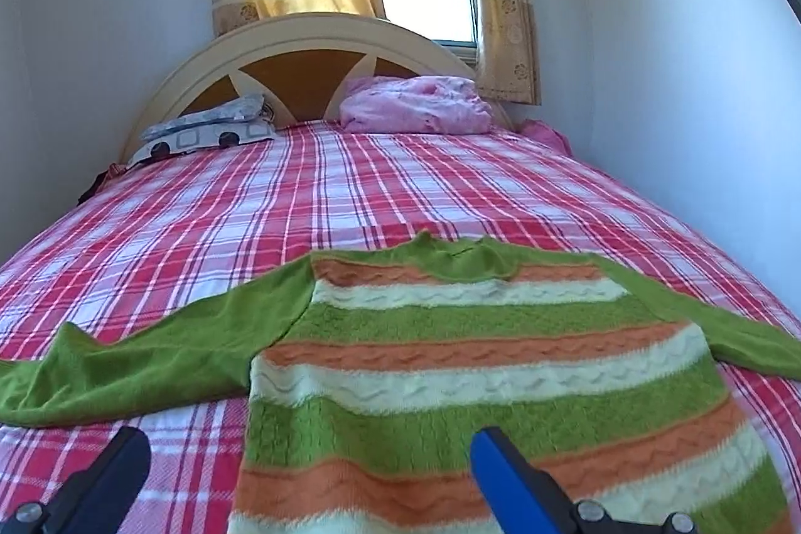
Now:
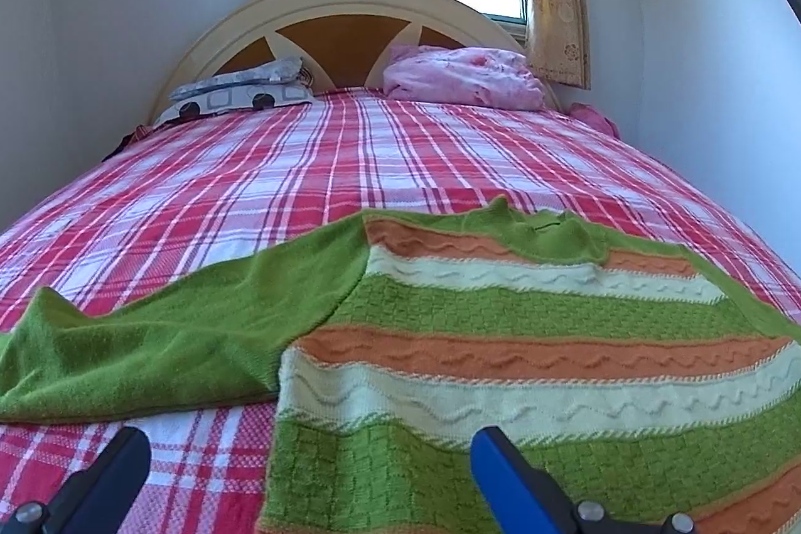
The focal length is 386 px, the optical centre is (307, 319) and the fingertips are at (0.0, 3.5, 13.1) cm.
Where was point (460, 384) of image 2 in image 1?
[375, 375]
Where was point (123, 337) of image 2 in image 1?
[137, 357]
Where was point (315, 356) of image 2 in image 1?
[274, 361]
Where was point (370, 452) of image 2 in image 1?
[309, 416]
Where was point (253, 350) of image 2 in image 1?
[232, 360]
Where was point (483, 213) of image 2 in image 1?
[409, 246]
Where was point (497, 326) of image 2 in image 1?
[407, 333]
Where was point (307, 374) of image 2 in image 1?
[269, 373]
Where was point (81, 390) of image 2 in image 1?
[108, 396]
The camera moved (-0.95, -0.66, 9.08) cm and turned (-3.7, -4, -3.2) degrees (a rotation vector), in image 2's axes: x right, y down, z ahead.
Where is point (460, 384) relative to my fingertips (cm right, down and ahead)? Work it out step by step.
Same point in image 1: (375, 375)
Lens distortion: too large to triangulate
Depth ≈ 17.2 cm
Right of the camera ≈ 7.3 cm
Down from the camera ≈ 3.1 cm
From the fingertips = (right, down, depth) - fingertips = (7.3, 3.1, 17.2) - (0.0, 3.5, 13.1) = (7.3, -0.4, 4.1) cm
Would the fingertips close on that exact spot? no
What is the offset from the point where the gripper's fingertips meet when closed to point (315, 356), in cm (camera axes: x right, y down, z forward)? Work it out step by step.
Same point in image 1: (274, 361)
Lens distortion: small
With the camera's turn undone = (274, 361) rotated by (3.7, 4, 3.2) degrees = (300, 335)
Parallax in y = 335 - 356 = -21 px
Pixels from centre = 335 - 319 = 16 px
Depth = (focal length × move down - pixels from centre × move ahead) / parallax = (386 × (-0.66) - 16 × 9.08) / (-21) = (-254.76 - 145.28) / (-21) = -400.04 / (-21) = 19.0 cm
Right of the camera = (x - centre x) × depth / focal length = (315 - 307) × 19.0 / 386 = 0.4 cm
Down from the camera = (y - centre y) × depth / focal length = (356 - 319) × 19.0 / 386 = 1.8 cm
From the fingertips = (right, down, depth) - fingertips = (0.4, 1.8, 19.0) - (0.0, 3.5, 13.1) = (0.4, -1.7, 5.9) cm
Would the fingertips close on that exact spot? no
